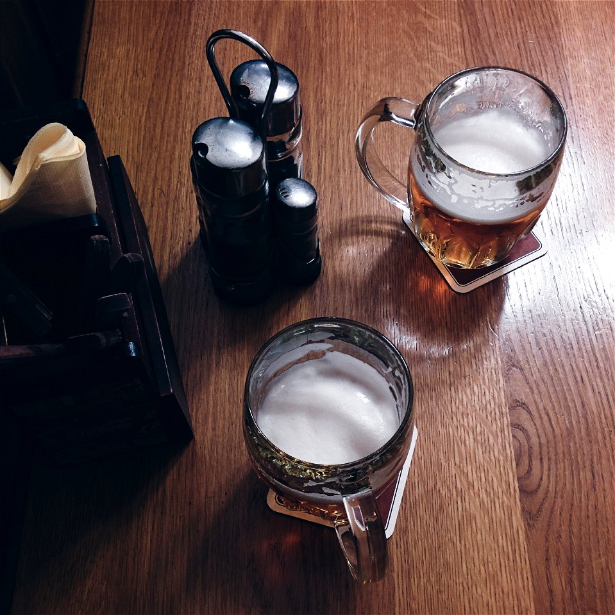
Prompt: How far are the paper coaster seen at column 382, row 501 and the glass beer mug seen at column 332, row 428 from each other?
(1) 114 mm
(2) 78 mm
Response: (2) 78 mm

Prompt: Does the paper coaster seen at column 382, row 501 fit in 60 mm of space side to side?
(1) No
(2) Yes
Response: (1) No

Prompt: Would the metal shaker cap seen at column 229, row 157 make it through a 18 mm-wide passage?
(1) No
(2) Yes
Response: (1) No

